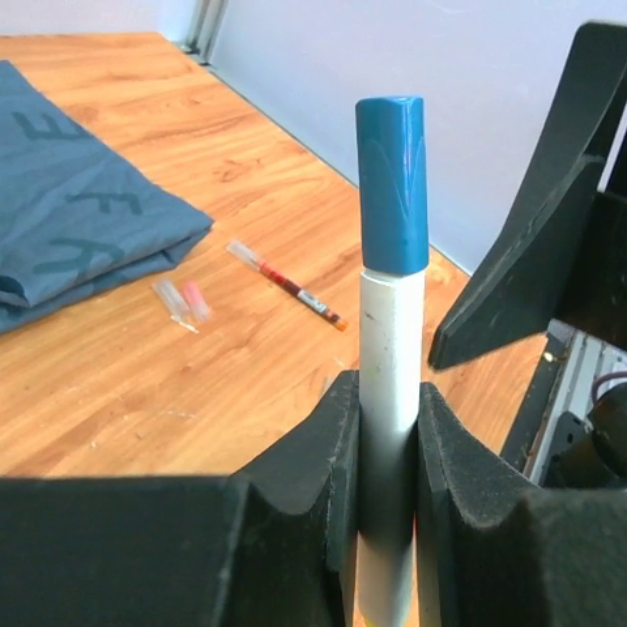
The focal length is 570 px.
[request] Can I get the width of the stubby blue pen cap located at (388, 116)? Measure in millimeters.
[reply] roughly 11 mm
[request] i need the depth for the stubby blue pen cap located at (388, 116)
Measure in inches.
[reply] roughly 3.6 in
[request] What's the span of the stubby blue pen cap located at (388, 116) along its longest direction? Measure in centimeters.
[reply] roughly 2.9 cm
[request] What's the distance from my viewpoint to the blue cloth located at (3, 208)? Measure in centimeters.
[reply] roughly 42.6 cm
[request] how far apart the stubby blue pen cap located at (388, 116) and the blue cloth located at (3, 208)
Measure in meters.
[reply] roughly 0.451 m
